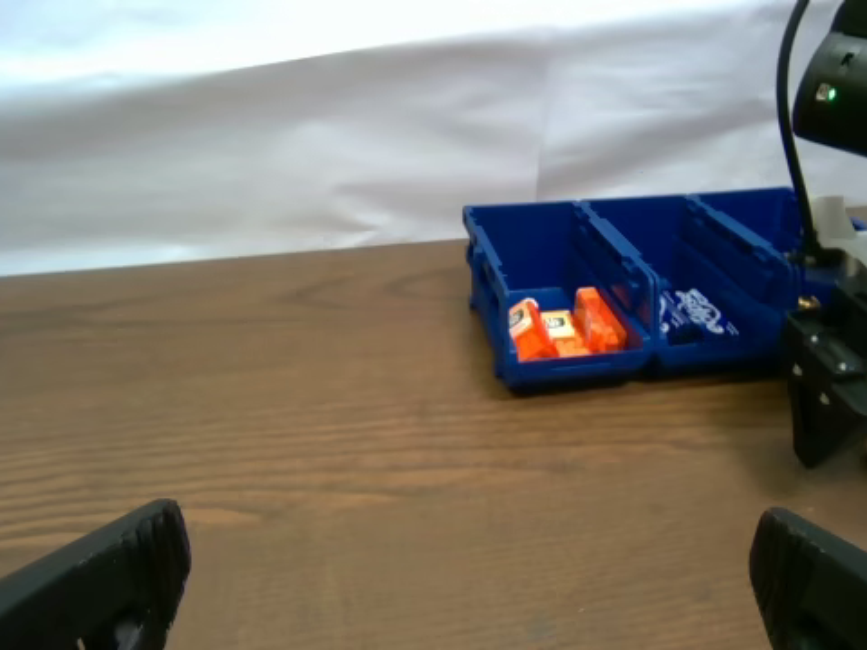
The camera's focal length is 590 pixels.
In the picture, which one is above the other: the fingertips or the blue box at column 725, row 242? The blue box at column 725, row 242.
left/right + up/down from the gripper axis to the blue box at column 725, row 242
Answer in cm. Right by 18.1 centimetres, down by 6.8 centimetres.
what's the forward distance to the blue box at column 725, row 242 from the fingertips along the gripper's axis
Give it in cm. 37.0 centimetres.
